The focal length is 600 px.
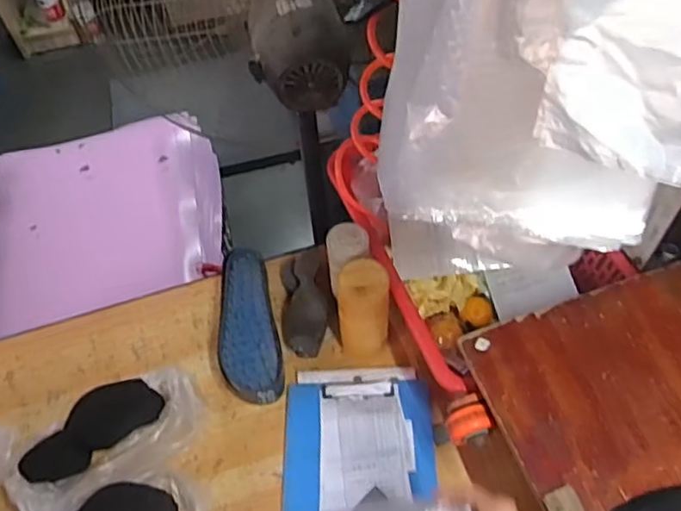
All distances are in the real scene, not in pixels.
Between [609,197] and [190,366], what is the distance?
2.461 ft

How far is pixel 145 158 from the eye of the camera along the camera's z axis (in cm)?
189.1

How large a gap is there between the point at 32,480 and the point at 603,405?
787mm

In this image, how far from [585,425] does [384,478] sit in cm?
31.1

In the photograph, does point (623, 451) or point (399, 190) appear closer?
point (399, 190)

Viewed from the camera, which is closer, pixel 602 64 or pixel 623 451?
pixel 602 64

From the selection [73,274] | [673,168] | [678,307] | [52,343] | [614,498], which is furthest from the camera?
[73,274]

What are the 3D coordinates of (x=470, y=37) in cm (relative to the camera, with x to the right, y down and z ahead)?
(8.8, -14.8, 40.8)

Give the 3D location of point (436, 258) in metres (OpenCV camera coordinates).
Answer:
(0.161, 0.004, 1.012)

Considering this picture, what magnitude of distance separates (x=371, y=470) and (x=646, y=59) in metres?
0.751

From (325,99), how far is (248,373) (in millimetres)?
449

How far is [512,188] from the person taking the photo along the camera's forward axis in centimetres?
48.8

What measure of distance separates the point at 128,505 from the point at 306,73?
2.224 ft

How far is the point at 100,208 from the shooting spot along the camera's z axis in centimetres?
178.2

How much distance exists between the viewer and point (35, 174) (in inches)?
72.81

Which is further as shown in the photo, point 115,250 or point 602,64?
point 115,250

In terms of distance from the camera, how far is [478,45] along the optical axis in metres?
0.411

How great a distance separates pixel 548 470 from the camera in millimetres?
698

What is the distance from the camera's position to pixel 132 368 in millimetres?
1049

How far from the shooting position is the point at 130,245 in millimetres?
1699

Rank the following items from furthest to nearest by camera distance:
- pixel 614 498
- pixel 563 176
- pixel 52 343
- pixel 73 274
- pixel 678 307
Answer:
pixel 73 274 → pixel 52 343 → pixel 678 307 → pixel 614 498 → pixel 563 176

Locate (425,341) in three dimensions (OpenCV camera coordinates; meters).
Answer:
(0.122, 0.123, 0.871)

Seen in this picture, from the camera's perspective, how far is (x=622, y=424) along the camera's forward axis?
72.5 centimetres
